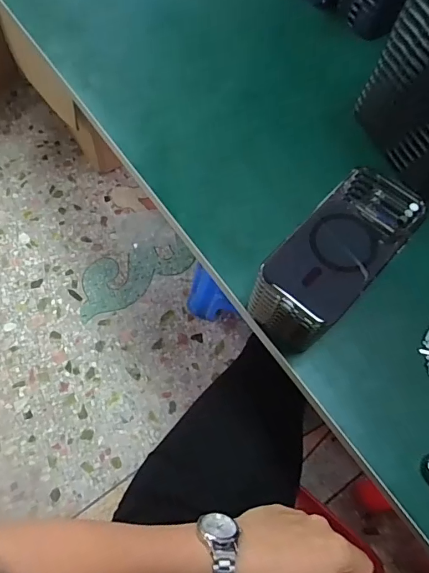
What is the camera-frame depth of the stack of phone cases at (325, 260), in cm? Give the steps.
Opposite edges: (404, 185), (263, 330)
Real size parallel to the image plane ≈ 18.7 cm
Size in the image = √((404 - 263)² + (330 - 185)²) = 202 px
Focal length ≈ 440 px
Depth = focal length × real size / size in the image = 440 × 18.7 / 202 = 40.7 cm
